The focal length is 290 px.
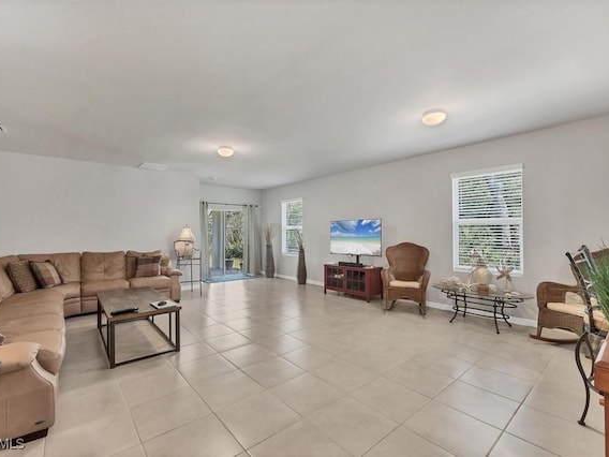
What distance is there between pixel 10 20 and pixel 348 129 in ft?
10.0

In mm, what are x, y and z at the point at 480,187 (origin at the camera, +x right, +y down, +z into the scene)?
(2569, -605, 4301)

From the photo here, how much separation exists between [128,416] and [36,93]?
2917 millimetres

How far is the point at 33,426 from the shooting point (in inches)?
64.3

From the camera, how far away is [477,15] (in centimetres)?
176

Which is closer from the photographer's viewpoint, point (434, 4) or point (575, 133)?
point (434, 4)

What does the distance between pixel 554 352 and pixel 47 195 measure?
24.2ft

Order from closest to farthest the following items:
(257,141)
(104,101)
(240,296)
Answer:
(104,101) → (257,141) → (240,296)

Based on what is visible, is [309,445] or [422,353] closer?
[309,445]

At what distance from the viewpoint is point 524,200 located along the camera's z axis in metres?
3.88

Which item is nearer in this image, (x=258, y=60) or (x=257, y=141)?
(x=258, y=60)

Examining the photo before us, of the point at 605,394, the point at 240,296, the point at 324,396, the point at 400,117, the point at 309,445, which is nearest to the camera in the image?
the point at 605,394

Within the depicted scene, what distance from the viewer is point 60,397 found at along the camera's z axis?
81.1 inches

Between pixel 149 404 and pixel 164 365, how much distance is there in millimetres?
634

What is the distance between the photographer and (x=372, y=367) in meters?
2.62

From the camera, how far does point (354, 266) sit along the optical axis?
18.1ft

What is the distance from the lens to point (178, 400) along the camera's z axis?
2.06 metres

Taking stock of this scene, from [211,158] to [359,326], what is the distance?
361 centimetres

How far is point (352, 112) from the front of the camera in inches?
123

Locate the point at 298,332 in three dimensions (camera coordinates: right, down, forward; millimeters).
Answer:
(-81, 1270, 3523)

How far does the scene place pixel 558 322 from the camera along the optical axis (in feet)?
10.5

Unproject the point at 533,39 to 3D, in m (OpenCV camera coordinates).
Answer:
(1.53, -1.27, 1.99)

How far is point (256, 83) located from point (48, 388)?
264cm
